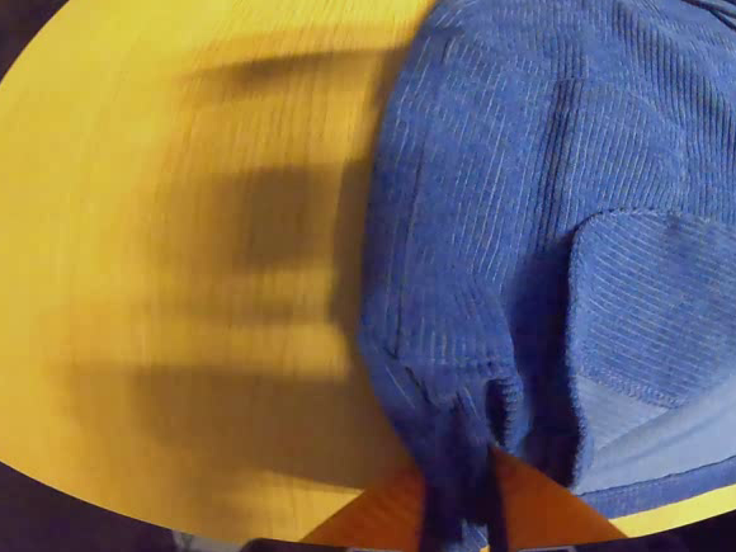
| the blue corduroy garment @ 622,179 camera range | 0.139 m |
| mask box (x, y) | not in the image |
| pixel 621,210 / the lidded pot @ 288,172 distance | not in the image |
